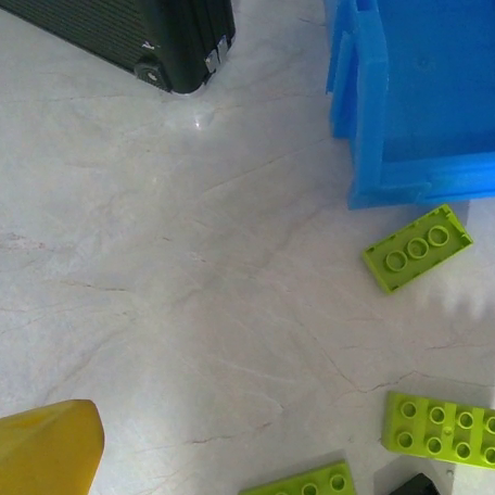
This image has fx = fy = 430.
If the robot moves its gripper to the right, does the gripper move toward the green brick at column 423, row 428? Answer yes or no.
Yes.
i'm wondering: would 2 inches forward take the fingertips past the green brick at column 423, row 428? Answer yes or no.
No.
Which way, left or right, should the blue tray at column 467, row 98 be dragged across the image to reach the lime eight-stud brick at column 320, row 494?
Left.
From the green brick at column 423, row 428, is the blue tray at column 467, row 98 down or up in the frame?
Up.
If the robot picked up the lime eight-stud brick at column 320, row 494 and carried it over to the blue tray at column 467, row 98, would it move up or down in the image?
Up.
